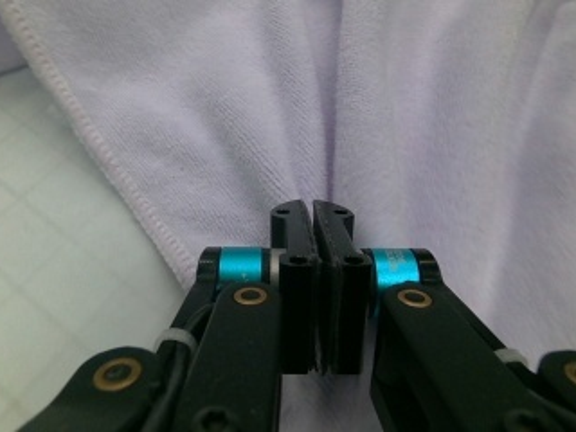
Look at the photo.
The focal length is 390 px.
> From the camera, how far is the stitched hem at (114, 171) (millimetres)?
From the viewpoint of this photo, the stitched hem at (114, 171) is 108 mm away.
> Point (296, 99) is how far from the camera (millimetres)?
The distance from the camera to point (296, 99) is 132 mm.
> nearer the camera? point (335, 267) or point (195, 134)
Between point (335, 267) and point (195, 134), the one closer to the camera is point (335, 267).
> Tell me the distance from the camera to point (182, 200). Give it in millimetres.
Measured from the camera, point (182, 200) is 105 mm away.
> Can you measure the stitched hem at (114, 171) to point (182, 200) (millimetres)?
Taking depth into account, the stitched hem at (114, 171) and point (182, 200) are 22 mm apart.
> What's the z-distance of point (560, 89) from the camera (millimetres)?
The photo places point (560, 89) at a depth of 168 mm.
